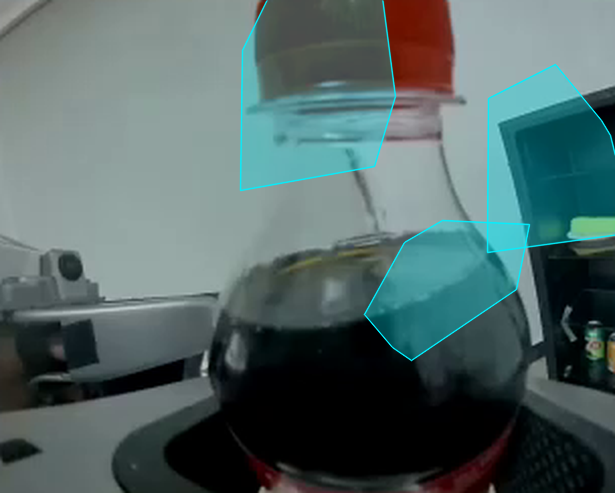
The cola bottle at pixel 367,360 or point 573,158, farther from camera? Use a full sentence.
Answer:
Depth comparison of the cola bottle at pixel 367,360 and point 573,158: the farther is point 573,158.
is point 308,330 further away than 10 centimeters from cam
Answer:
no
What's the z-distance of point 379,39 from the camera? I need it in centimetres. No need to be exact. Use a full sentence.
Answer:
The distance from the camera to point 379,39 comes out to 6 centimeters.
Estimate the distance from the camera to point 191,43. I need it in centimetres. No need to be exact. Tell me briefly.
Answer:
Looking through the camera, point 191,43 is about 125 centimeters away.
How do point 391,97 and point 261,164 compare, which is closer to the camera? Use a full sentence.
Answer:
Of point 391,97 and point 261,164, the one in front from the camera's view is point 391,97.
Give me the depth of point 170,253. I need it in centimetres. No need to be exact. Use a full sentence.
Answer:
The estimated depth of point 170,253 from the camera is 139 centimeters.
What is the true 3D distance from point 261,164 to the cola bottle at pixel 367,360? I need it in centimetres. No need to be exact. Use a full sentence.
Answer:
distance from point 261,164 to the cola bottle at pixel 367,360 is roughly 132 centimeters
